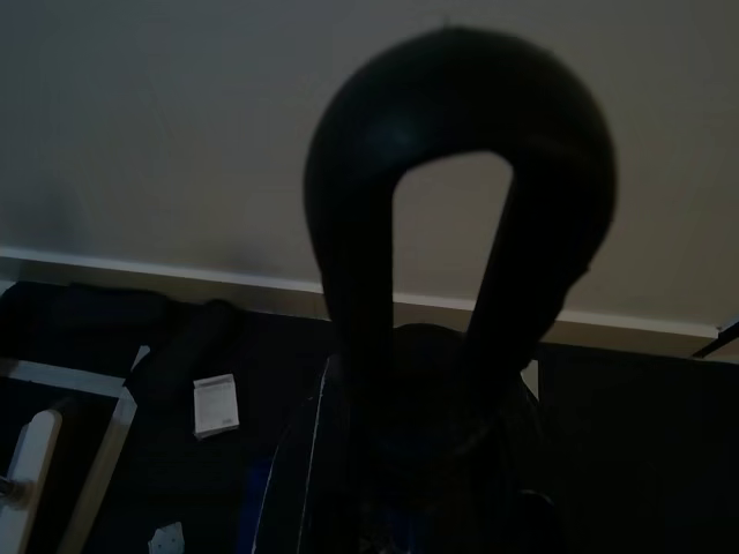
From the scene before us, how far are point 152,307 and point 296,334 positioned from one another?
0.233 m

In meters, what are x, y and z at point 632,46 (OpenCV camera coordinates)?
(0.203, -0.172, 0.352)

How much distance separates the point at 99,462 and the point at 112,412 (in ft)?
0.230

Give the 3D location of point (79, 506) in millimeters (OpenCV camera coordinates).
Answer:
(-393, 321, 631)

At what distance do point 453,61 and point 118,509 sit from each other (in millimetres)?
768

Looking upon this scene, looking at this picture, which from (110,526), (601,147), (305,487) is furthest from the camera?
(110,526)

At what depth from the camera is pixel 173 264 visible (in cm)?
73.2

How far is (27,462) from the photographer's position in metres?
0.589

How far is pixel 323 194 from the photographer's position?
4.6cm

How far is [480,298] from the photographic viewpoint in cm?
6.2

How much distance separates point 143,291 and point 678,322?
33.03 inches

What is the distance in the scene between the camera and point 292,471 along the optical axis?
65 millimetres

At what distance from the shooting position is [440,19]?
0.351m

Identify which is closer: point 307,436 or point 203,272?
point 307,436

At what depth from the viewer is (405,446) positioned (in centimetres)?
6.7

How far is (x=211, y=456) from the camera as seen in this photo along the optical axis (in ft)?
2.193

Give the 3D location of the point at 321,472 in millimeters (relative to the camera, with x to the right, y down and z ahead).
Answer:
(-6, 28, 64)

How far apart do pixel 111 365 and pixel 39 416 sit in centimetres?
12.9

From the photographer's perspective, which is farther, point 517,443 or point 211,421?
point 211,421

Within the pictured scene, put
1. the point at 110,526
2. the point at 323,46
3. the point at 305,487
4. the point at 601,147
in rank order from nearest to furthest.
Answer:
the point at 601,147 → the point at 305,487 → the point at 323,46 → the point at 110,526

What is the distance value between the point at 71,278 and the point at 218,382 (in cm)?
32.9

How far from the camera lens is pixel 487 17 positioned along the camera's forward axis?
1.137 feet
